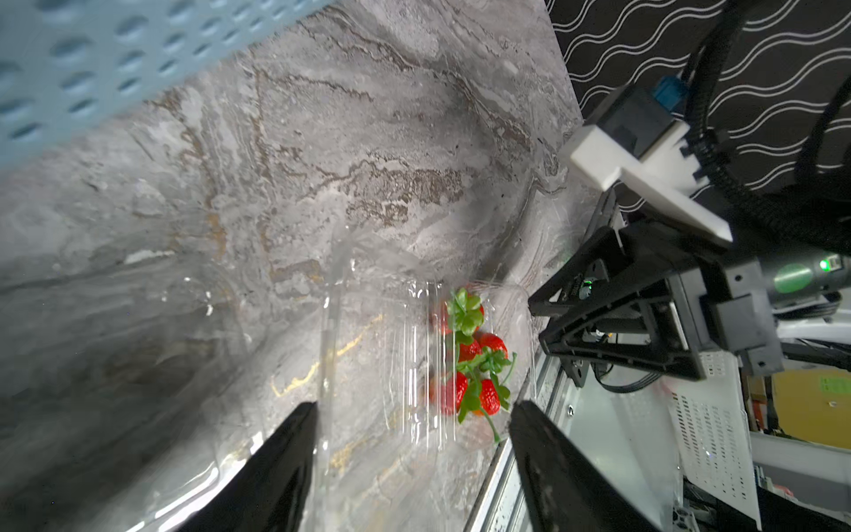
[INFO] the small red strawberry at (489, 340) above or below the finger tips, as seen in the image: Above
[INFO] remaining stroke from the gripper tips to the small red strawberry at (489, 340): 12.4 centimetres
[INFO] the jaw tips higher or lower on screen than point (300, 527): Higher
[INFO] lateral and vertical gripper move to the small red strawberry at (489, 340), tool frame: Right 5.7 centimetres / down 8.1 centimetres
